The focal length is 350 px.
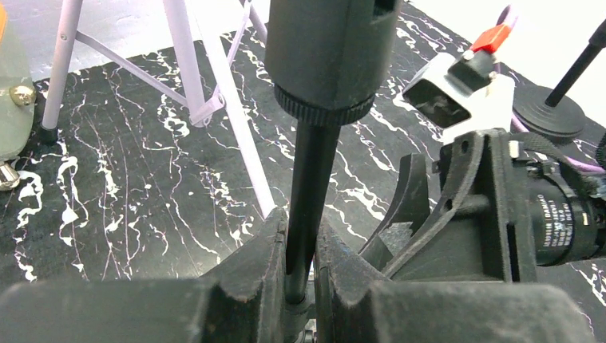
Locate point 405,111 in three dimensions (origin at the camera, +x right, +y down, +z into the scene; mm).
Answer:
(148, -86, 494)

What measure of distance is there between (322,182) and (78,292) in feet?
0.22

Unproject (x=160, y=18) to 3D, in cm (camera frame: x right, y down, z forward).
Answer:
(-22.0, -23.7, 53.9)

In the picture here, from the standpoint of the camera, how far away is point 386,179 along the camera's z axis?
412 mm

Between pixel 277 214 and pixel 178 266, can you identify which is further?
pixel 178 266

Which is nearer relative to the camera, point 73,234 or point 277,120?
point 73,234

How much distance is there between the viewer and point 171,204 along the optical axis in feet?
1.21

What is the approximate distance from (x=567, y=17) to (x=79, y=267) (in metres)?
0.74

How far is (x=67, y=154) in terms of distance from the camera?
40.2 cm

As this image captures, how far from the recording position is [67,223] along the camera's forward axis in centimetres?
34.6

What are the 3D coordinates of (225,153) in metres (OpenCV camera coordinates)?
(-0.093, -0.022, 0.420)

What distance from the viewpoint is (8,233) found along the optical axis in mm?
335

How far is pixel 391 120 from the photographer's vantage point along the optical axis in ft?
1.57

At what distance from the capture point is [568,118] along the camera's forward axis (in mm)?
484

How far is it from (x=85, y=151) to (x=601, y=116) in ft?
2.39

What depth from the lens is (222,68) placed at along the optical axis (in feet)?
0.88

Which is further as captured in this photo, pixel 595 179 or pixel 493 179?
pixel 595 179

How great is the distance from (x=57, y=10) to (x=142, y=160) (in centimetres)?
25.2

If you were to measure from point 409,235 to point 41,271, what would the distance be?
1.071 feet

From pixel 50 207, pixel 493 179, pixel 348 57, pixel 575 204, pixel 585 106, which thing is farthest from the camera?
pixel 585 106

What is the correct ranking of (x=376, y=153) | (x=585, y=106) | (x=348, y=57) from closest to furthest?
1. (x=348, y=57)
2. (x=376, y=153)
3. (x=585, y=106)

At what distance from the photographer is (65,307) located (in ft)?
0.10

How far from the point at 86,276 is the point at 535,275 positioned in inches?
13.78
